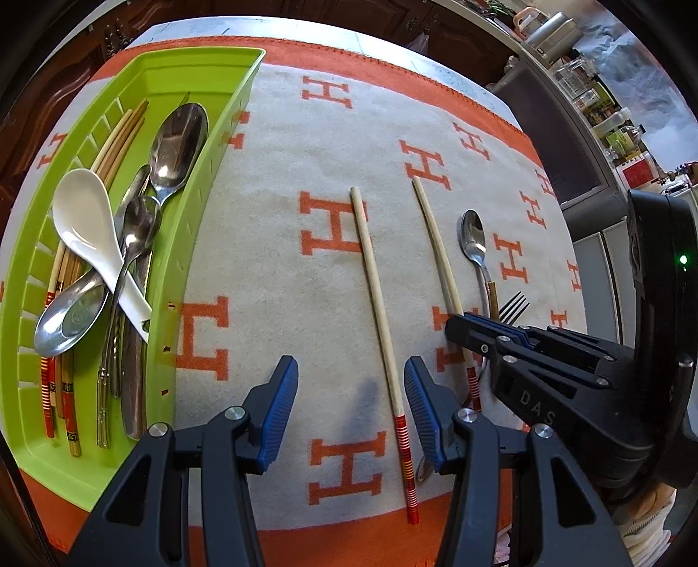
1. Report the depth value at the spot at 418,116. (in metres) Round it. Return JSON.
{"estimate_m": 0.23}
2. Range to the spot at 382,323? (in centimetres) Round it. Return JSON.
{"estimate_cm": 16}
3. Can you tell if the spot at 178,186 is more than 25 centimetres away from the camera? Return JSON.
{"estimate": false}
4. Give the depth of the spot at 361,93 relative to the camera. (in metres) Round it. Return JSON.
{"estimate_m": 0.21}
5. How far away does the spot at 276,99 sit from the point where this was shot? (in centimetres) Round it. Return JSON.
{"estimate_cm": 18}
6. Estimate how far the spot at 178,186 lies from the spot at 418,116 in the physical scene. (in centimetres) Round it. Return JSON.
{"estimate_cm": 24}
